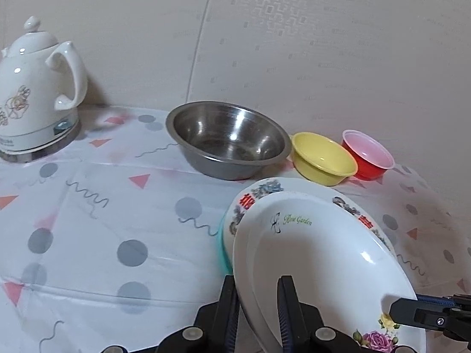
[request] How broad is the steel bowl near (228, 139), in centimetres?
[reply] 16.2 centimetres
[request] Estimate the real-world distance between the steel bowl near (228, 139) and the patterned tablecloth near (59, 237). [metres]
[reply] 0.281 metres
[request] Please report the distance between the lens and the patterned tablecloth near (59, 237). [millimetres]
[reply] 208 millimetres
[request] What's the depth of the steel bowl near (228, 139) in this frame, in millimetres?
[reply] 397 millimetres
